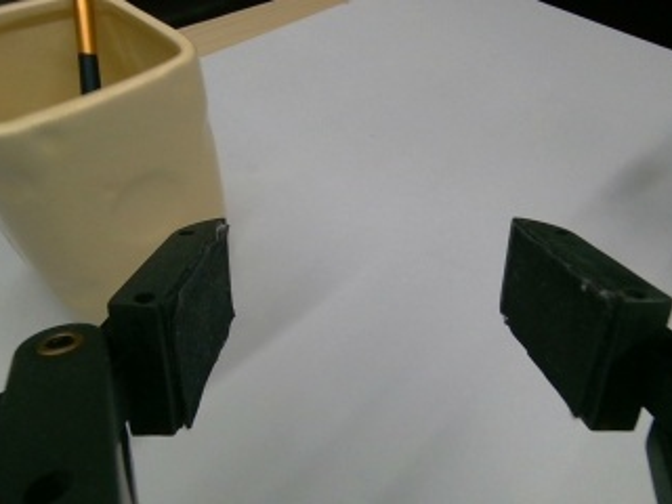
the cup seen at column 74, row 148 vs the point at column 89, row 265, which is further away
point at column 89, row 265
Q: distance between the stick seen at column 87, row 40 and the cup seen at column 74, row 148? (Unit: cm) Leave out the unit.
7.8
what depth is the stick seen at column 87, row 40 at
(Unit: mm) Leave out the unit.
190
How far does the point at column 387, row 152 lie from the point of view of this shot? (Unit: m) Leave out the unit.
0.312
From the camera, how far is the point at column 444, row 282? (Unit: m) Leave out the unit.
0.241
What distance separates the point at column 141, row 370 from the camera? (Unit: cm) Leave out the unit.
7.4
